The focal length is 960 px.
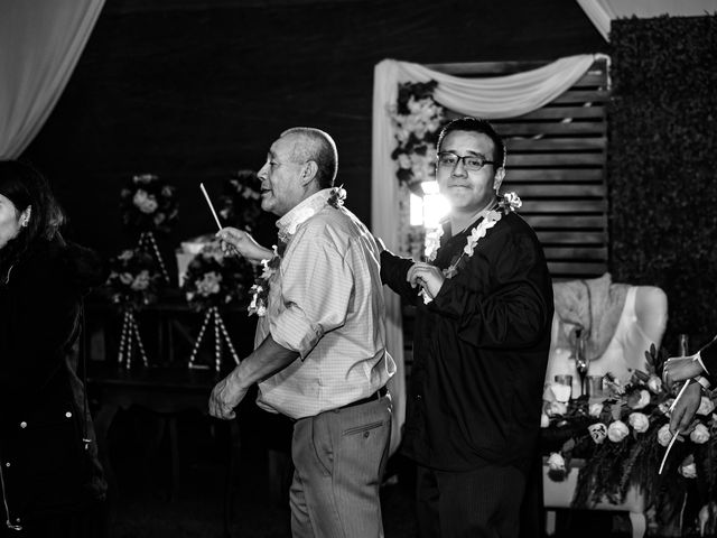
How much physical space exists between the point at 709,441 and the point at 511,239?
57.2 inches

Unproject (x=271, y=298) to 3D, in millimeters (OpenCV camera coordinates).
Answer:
(-263, 90, 2902)

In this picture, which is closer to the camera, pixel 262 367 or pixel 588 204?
pixel 262 367

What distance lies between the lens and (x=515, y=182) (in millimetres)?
6129

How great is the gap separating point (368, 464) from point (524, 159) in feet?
12.2

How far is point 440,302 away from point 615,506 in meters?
1.73

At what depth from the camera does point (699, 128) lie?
5.72 m

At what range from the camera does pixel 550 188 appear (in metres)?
6.08

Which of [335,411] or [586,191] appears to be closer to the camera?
[335,411]

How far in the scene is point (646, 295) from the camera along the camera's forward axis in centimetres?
518

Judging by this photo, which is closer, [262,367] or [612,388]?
[262,367]

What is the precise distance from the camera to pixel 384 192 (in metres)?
6.06

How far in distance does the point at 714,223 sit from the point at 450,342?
3.59m

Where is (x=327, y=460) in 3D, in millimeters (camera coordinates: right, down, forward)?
(-89, 549, 2754)

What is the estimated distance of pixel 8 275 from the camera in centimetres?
257

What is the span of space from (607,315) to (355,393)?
9.49ft

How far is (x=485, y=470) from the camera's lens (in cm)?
259

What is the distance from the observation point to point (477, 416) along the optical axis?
262cm

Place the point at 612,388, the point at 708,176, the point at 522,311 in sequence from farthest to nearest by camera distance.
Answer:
1. the point at 708,176
2. the point at 612,388
3. the point at 522,311

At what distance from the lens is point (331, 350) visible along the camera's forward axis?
2.76m

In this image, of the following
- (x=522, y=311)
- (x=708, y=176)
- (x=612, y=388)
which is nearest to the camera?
(x=522, y=311)

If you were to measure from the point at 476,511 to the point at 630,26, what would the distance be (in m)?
4.07

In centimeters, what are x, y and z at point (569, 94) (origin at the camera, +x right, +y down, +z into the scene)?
(134, -110, 607)
